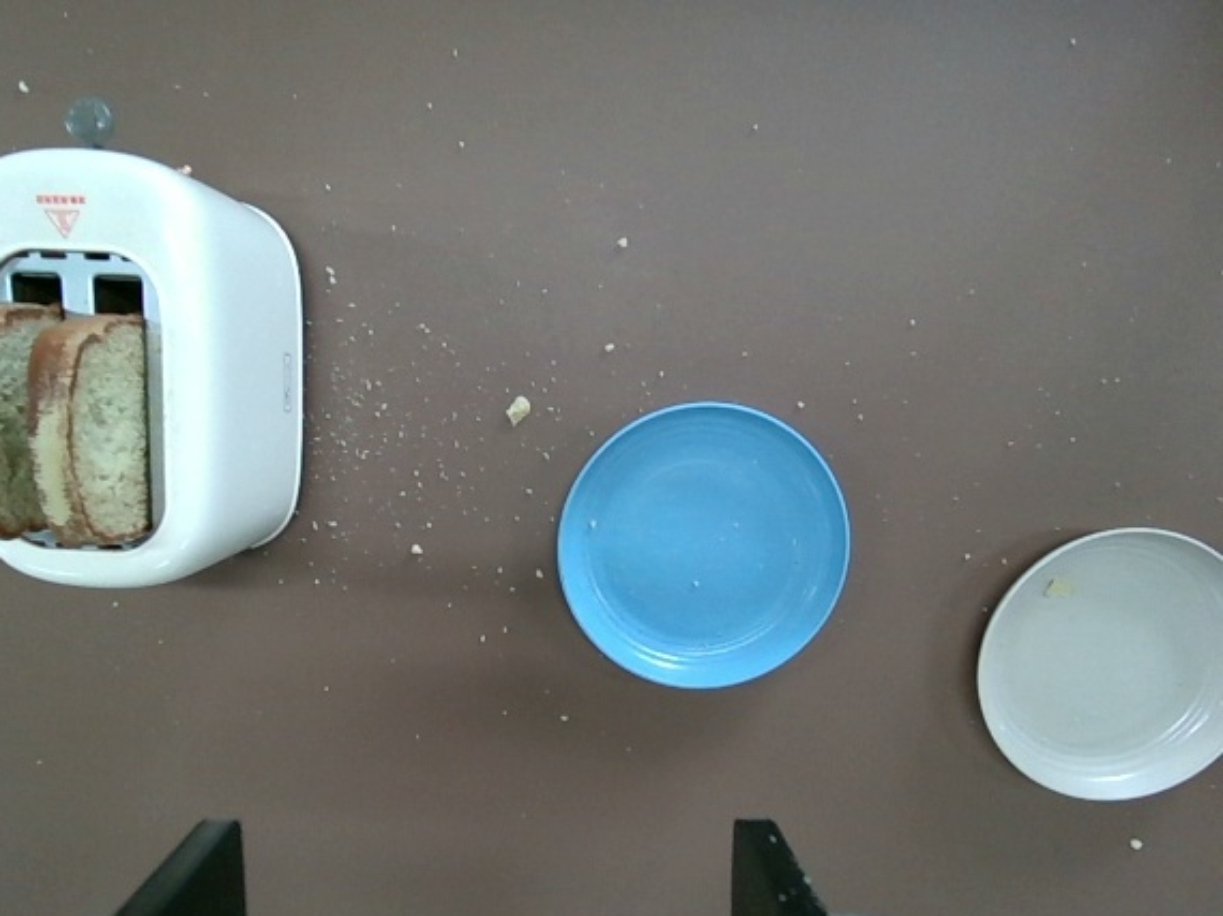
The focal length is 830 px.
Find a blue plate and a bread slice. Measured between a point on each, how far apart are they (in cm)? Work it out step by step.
Blue plate: at (704, 530), depth ≈ 58.0 cm
Bread slice: at (91, 430), depth ≈ 37.3 cm
Difference in the image plane ≈ 32.0 cm
Depth difference = 58.0 − 37.3 = 20.7 cm
Distance = √(difference in the image plane² + depth difference²) = √(32.0² + 20.7²) = 38.1 cm
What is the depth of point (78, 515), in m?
0.374
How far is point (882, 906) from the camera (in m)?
0.630
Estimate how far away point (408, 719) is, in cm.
61.5
